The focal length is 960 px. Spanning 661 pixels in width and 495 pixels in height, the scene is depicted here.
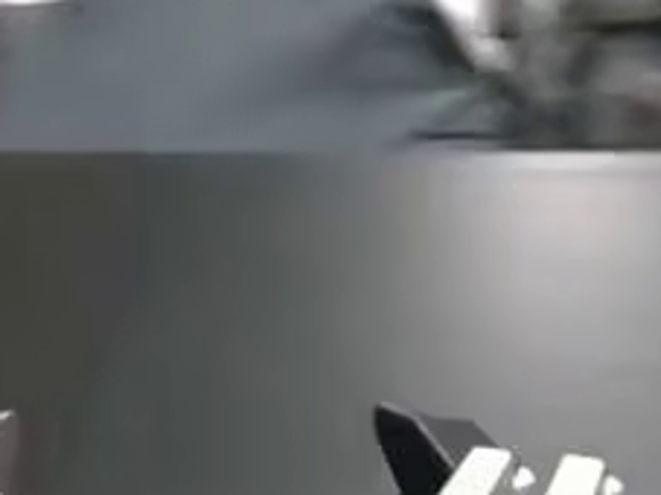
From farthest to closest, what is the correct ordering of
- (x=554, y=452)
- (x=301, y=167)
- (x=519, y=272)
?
(x=301, y=167) > (x=519, y=272) > (x=554, y=452)

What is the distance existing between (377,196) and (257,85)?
2733mm

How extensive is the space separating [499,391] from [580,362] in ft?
0.131

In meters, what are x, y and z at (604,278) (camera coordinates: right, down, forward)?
(0.124, 0.013, 0.476)

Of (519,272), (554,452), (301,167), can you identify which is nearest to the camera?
(554,452)

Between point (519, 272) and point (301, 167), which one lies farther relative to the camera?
point (301, 167)

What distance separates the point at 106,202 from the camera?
55.6 centimetres

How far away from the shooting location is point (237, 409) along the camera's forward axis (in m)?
0.390

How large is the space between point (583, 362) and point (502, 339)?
0.034 metres

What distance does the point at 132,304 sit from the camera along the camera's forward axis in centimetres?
45.9

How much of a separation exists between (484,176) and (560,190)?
42 mm

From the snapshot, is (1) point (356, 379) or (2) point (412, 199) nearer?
(1) point (356, 379)

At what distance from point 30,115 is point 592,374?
291.0cm

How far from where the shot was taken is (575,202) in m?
0.545

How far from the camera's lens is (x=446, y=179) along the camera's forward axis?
1.880ft

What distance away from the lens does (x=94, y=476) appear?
0.353 metres

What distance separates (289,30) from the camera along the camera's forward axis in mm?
3764

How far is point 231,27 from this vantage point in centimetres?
384.5

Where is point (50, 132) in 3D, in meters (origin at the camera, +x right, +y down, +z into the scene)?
(-0.879, -0.362, 2.920)

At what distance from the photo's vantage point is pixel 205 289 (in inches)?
18.47

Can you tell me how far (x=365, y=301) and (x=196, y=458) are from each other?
5.02 inches

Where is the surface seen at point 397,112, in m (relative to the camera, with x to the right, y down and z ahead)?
(0.189, -0.407, 2.944)
